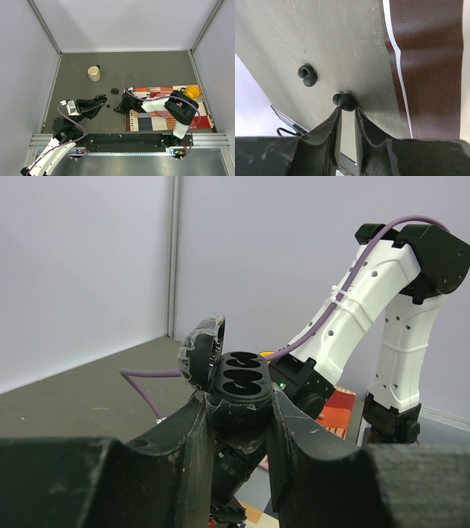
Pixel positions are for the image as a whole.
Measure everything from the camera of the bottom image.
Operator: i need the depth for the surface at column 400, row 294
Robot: 39.9 centimeters.
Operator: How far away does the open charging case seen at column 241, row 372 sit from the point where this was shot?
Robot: 13.1 centimeters.
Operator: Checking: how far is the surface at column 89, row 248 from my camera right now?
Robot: 73.9 centimeters.
